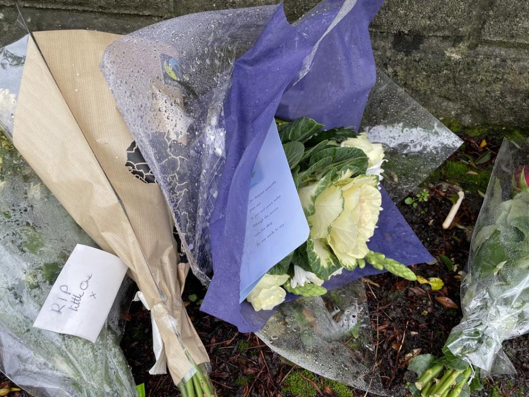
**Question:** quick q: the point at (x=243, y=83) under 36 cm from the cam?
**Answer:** no

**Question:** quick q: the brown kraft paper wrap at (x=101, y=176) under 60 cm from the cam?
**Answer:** no

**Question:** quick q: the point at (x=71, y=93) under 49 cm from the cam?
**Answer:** no

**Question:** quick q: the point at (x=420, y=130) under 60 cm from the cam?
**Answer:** no

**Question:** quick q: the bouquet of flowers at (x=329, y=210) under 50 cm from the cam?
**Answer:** no

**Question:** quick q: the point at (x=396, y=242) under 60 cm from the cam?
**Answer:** no

